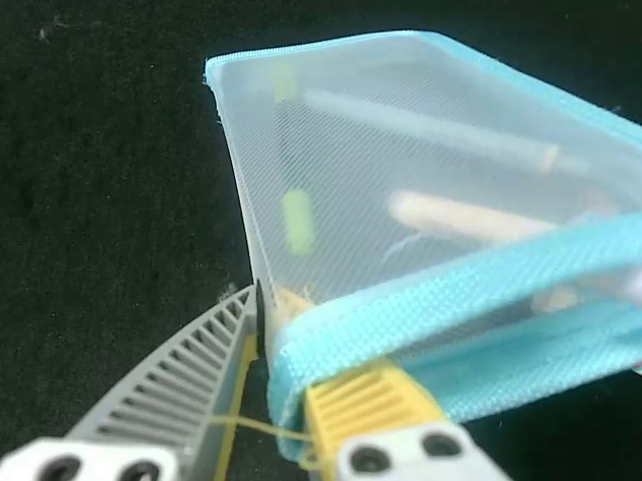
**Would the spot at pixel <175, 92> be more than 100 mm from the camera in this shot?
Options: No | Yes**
Yes

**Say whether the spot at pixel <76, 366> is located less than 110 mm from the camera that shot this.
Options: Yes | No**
No

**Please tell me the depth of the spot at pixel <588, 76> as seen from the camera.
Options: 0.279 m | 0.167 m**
0.279 m

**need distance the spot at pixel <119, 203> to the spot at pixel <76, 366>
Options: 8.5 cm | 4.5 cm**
8.5 cm

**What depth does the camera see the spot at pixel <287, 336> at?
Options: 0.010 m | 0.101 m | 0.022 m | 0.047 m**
0.101 m

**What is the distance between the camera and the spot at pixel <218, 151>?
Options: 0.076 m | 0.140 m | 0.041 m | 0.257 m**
0.257 m

